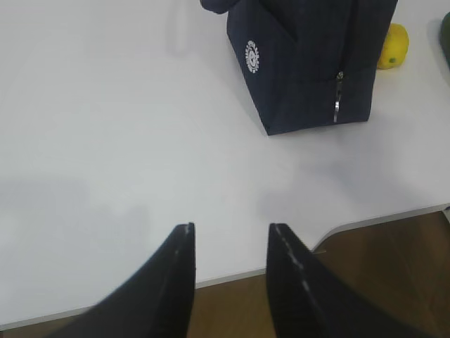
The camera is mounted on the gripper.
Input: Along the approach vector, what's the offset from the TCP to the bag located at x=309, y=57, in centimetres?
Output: roughly 23.5 centimetres
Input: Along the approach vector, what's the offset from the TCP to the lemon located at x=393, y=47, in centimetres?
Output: roughly 37.6 centimetres
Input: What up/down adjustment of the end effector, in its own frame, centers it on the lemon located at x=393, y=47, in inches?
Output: up 1.8 inches
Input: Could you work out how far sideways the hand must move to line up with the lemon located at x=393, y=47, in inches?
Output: right 8.4 inches
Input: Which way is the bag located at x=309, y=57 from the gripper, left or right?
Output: right
